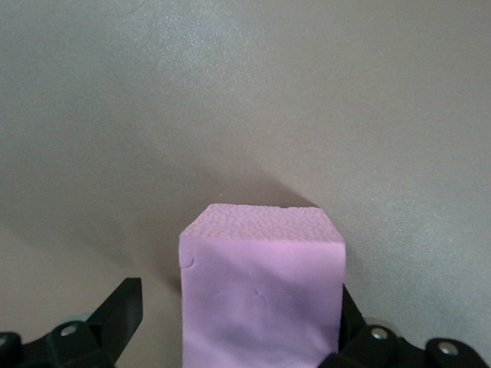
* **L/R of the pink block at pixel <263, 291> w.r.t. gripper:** right
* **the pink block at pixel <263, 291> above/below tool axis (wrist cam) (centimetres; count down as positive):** -2.7
